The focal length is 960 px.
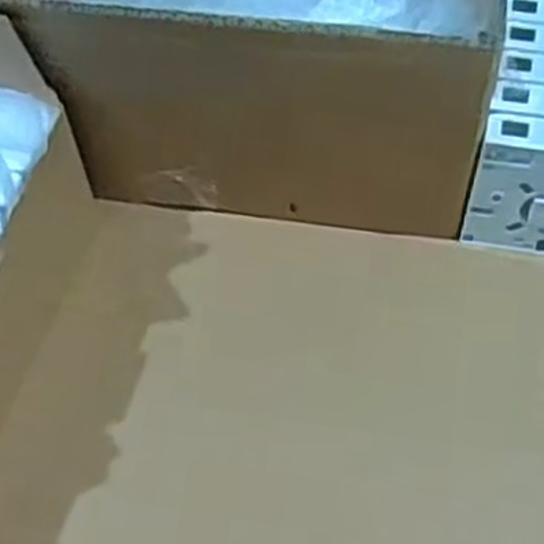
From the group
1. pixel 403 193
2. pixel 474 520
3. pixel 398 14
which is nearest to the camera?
pixel 474 520

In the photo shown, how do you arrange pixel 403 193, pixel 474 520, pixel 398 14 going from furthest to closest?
pixel 398 14, pixel 403 193, pixel 474 520

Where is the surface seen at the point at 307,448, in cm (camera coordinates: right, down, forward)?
(1.7, 8.6, 47.0)

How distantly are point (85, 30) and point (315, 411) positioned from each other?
0.698ft

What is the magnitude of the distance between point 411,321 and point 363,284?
0.030 metres

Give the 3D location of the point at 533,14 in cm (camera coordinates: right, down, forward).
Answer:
(13.8, -13.6, 50.4)

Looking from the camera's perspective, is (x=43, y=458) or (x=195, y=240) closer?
(x=43, y=458)

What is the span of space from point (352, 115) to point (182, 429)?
17.5cm

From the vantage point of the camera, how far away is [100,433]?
47.6cm

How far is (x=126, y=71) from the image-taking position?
1.515 ft

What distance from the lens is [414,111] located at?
45.3 centimetres

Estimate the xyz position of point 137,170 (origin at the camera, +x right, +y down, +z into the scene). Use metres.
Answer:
(-0.073, -0.056, 0.520)

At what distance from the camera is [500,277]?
49.0cm

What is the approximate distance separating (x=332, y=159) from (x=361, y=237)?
43mm

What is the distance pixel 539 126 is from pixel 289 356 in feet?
0.541

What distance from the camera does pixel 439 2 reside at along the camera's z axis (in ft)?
1.840

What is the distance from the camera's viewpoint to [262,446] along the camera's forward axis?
1.537 feet

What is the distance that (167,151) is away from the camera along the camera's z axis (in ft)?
1.666

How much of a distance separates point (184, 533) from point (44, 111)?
0.209 meters

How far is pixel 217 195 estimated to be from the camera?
0.530 m

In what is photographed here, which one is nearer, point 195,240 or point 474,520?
point 474,520

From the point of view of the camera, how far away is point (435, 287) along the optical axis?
0.485 meters
